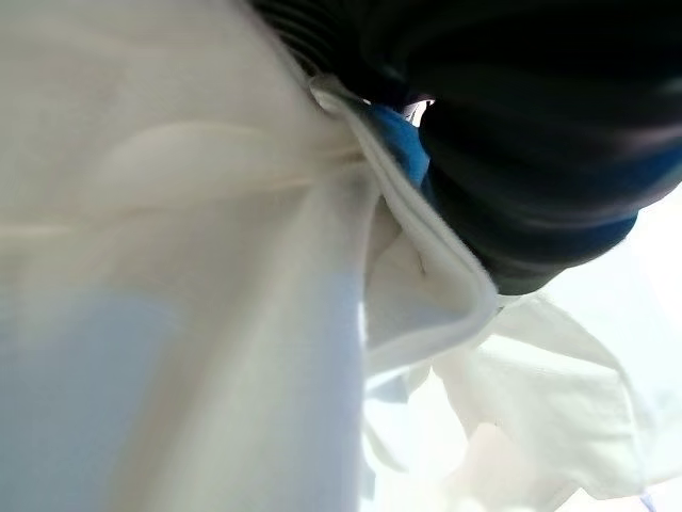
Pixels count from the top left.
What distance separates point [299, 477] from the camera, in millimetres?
~110 mm

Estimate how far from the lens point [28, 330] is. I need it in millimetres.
~133 mm

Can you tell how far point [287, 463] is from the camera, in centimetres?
~11.2 cm

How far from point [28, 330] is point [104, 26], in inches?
~4.8 in

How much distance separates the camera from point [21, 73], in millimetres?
~129 mm

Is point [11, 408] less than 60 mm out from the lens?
no

